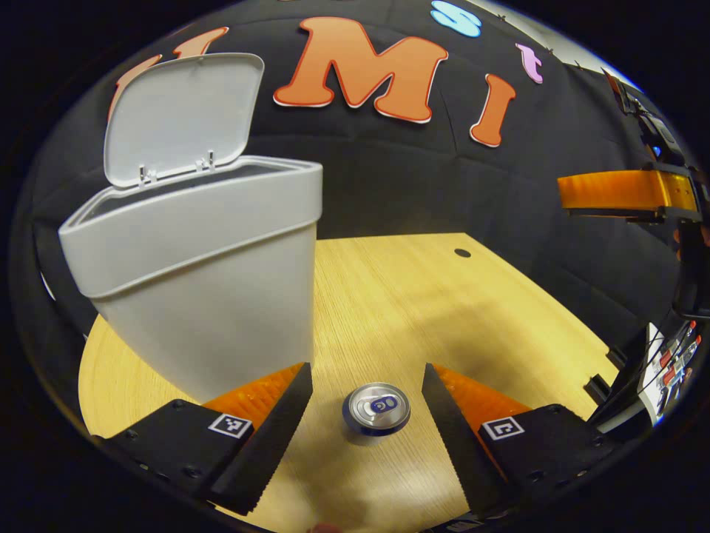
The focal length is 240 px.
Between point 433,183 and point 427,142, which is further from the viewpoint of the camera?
point 433,183

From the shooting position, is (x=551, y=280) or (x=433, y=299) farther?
(x=551, y=280)

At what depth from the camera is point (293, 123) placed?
41.9 cm

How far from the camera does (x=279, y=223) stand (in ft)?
0.541

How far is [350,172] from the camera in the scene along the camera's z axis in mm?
559

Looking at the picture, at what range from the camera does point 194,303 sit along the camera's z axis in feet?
0.455

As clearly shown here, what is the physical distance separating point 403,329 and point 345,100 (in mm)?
567

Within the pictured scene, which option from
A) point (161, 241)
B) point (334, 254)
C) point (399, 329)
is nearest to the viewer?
point (161, 241)

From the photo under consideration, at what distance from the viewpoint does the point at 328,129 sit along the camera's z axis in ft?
1.494

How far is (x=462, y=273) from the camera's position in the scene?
24.33 inches

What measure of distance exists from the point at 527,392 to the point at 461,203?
70.2cm

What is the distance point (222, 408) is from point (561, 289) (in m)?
1.225

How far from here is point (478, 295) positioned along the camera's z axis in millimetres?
532

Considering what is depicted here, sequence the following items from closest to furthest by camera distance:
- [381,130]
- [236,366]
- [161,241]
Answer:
[161,241] < [236,366] < [381,130]

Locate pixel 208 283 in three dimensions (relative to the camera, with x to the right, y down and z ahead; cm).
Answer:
(-10.1, 1.2, 14.1)

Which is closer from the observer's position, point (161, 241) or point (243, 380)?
point (161, 241)

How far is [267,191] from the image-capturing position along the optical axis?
14.6 centimetres

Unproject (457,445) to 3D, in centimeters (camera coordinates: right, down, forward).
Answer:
(4.4, 8.9, 6.7)

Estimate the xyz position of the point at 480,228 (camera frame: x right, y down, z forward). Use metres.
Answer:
(0.525, -0.187, 0.887)

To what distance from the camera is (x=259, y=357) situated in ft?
0.730

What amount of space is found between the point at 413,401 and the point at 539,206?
3.447 ft

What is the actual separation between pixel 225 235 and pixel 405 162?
57.8 centimetres
